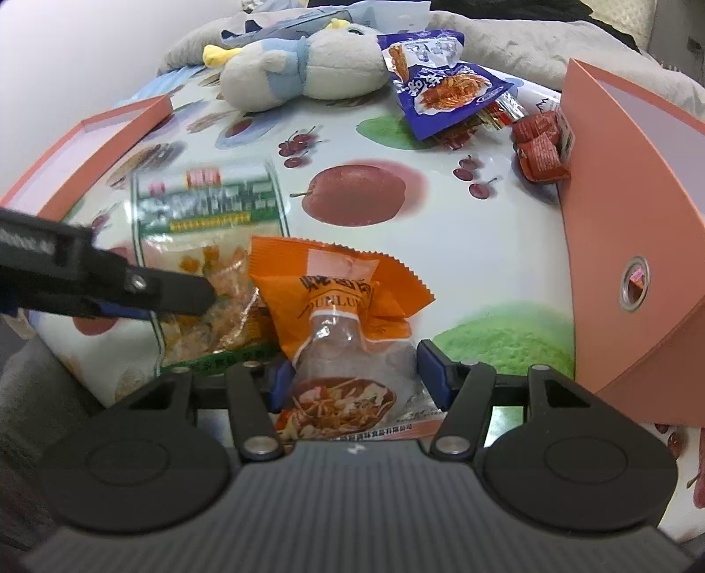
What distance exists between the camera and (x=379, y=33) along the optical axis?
1.121ft

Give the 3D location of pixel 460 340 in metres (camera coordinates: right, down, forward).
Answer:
(0.058, 0.038, 0.177)

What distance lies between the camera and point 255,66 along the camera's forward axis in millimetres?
310

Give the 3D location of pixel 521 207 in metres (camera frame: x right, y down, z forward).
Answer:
(0.139, -0.056, 0.249)

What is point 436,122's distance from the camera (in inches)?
11.61

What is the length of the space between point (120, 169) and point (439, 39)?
43.6 centimetres

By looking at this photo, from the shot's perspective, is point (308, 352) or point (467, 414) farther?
point (308, 352)

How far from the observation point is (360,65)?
12.80 inches

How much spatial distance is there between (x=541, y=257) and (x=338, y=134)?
241mm

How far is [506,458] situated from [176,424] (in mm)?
67

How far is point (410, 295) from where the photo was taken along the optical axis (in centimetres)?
14.4

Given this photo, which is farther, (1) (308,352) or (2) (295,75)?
(2) (295,75)

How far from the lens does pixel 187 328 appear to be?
0.15 metres

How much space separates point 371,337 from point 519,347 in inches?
4.16

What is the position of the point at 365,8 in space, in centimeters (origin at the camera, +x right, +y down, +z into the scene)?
(1.1, -34.7, 32.6)

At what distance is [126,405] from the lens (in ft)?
0.20

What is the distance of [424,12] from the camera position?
1.105ft

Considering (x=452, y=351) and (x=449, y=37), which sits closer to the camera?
(x=452, y=351)

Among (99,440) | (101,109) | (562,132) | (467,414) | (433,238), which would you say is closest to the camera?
(99,440)

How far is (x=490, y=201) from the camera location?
0.25m

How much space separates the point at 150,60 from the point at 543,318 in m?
1.52

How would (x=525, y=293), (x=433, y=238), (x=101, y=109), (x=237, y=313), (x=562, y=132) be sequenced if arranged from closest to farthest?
1. (x=237, y=313)
2. (x=525, y=293)
3. (x=433, y=238)
4. (x=562, y=132)
5. (x=101, y=109)

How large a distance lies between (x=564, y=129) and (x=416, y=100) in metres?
0.16
